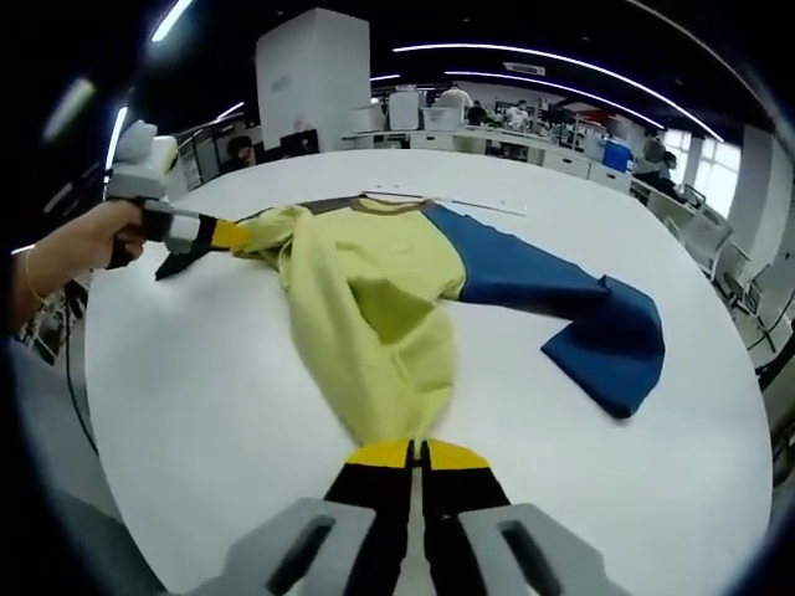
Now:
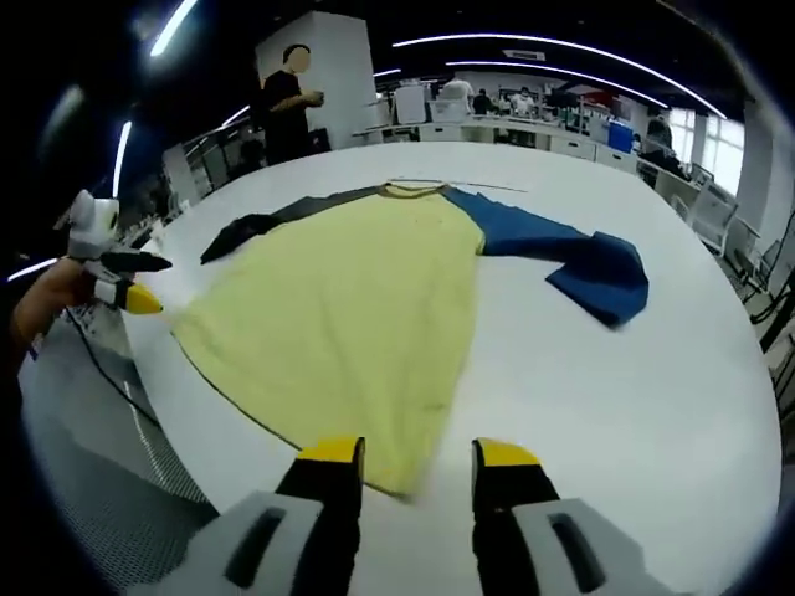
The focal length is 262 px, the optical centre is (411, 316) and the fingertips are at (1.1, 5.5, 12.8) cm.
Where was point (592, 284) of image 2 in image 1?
[599, 355]
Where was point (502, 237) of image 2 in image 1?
[489, 273]
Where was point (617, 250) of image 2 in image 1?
[635, 309]
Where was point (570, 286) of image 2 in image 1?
[573, 359]
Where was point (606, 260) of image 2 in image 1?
[620, 321]
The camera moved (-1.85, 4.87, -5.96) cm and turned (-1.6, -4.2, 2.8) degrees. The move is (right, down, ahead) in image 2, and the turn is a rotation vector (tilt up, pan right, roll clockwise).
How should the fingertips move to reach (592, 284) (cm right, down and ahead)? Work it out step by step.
In image 1: (599, 355)
Lens distortion: too large to triangulate
Depth by eye ≈ 21.6 cm
Right of the camera ≈ 18.1 cm
Down from the camera ≈ -3.2 cm
From the fingertips = (right, down, depth) - fingertips = (18.1, -3.2, 21.6) - (1.1, 5.5, 12.8) = (17.0, -8.7, 8.8) cm
Between the fingers? no
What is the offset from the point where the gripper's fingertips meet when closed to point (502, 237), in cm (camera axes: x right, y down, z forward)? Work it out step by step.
In image 1: (489, 273)
Lens distortion: too large to triangulate
Depth by eye ≈ 27.2 cm
Right of the camera ≈ 10.2 cm
Down from the camera ≈ -8.9 cm
From the fingertips = (right, down, depth) - fingertips = (10.2, -8.9, 27.2) - (1.1, 5.5, 12.8) = (9.1, -14.4, 14.4) cm
Between the fingers? no
